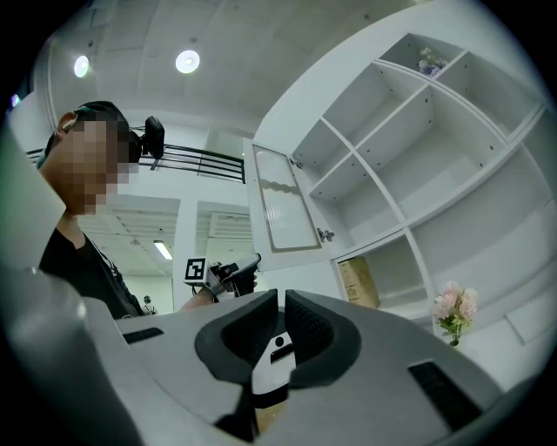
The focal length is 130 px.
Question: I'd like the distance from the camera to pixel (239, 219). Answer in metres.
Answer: 2.572 m

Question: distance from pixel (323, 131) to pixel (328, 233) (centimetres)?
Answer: 57.9 cm

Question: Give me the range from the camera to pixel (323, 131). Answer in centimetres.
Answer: 64.5 cm

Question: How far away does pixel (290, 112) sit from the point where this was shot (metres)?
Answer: 1.293 m

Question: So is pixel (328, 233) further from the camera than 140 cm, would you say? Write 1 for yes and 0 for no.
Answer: 0

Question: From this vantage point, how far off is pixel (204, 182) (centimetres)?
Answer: 171.6 cm

